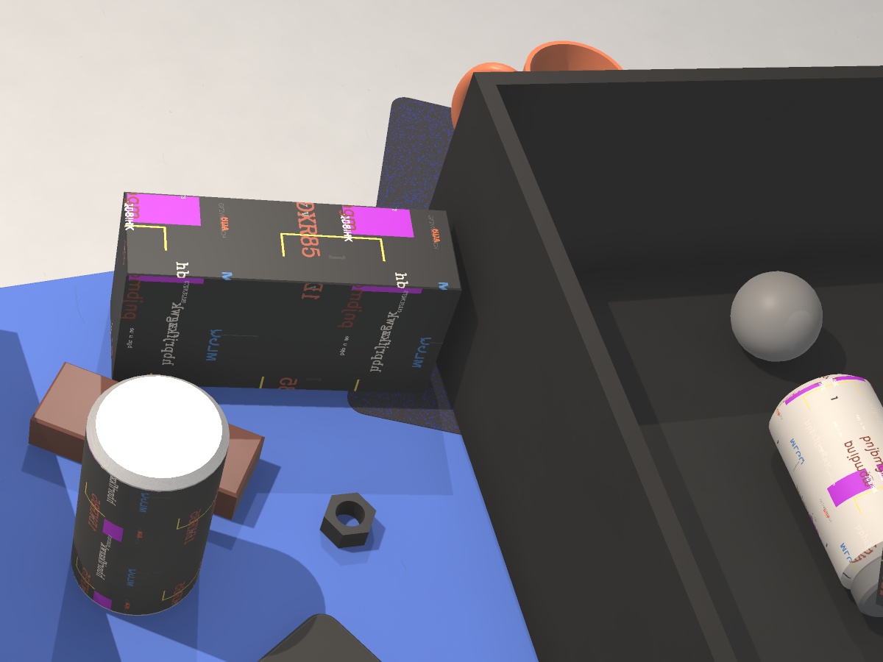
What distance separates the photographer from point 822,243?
3.618ft

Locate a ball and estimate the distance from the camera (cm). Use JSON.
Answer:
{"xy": [776, 316], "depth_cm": 100.3}

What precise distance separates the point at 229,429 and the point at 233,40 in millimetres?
1267

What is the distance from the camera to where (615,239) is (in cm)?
103.5

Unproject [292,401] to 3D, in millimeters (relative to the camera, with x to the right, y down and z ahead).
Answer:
(-85, 41, 940)

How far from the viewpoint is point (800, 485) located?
95.0 cm

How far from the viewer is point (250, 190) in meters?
1.914

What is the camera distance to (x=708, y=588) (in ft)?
3.018

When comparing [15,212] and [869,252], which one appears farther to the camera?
[15,212]

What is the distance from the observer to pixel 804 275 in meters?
1.102

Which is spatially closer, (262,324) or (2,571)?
(2,571)

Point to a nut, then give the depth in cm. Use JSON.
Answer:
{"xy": [352, 509], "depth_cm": 89.5}

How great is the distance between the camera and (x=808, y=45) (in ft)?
7.714

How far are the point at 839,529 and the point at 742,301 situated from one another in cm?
16.8

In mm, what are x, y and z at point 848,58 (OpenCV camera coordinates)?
(584, -392, 2354)

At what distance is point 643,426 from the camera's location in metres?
0.984

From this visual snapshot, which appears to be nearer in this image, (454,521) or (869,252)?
(454,521)

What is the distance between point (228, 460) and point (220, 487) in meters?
0.018

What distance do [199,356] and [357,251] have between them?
0.106 m
